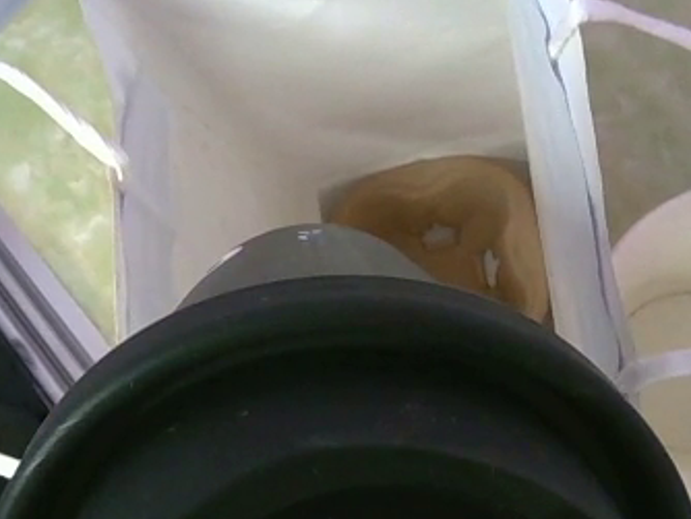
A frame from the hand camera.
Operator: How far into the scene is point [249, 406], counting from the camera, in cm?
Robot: 7.9 cm, roughly.
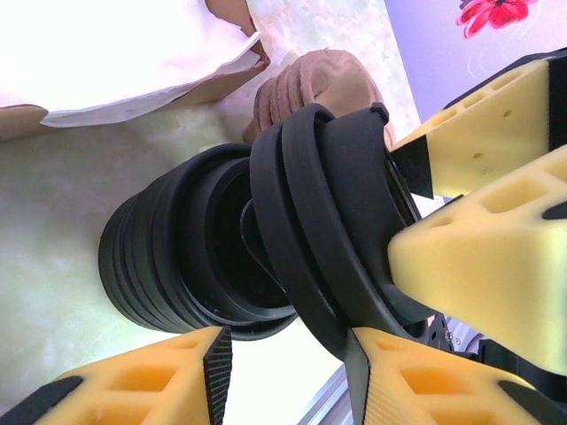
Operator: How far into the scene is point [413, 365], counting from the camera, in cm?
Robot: 7.0 cm, roughly.
